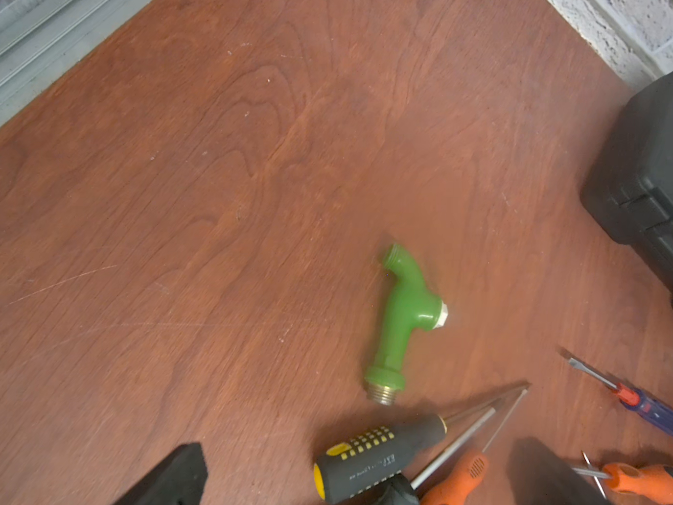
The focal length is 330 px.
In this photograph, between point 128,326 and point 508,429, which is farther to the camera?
point 508,429

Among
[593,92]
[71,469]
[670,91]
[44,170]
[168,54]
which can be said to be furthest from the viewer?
[593,92]

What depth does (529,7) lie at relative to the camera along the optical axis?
376 millimetres

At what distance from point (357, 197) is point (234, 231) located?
96 millimetres

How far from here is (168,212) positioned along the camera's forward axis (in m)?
0.224

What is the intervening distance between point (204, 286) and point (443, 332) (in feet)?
0.591

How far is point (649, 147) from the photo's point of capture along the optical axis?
11.41 inches

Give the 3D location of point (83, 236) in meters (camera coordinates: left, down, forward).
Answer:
(0.149, -0.008, 0.209)

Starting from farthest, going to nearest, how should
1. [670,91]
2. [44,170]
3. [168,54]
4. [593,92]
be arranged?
[593,92], [670,91], [168,54], [44,170]

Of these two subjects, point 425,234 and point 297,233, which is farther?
point 425,234

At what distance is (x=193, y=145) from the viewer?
0.238 metres

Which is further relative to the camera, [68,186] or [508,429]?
[508,429]

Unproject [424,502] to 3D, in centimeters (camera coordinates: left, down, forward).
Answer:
(-6.0, 15.7, 21.3)

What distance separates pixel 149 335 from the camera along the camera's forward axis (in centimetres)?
20.6

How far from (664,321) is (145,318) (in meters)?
0.493

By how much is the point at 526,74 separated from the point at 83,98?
0.401m

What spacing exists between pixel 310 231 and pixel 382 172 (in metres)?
0.080

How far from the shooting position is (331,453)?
0.199m

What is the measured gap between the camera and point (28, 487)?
6.99 inches

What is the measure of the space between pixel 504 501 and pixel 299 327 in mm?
208

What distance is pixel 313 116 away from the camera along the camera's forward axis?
26.8 cm

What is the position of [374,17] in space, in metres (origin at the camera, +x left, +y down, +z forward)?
(-0.036, -0.203, 0.307)

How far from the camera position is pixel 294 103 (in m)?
0.266
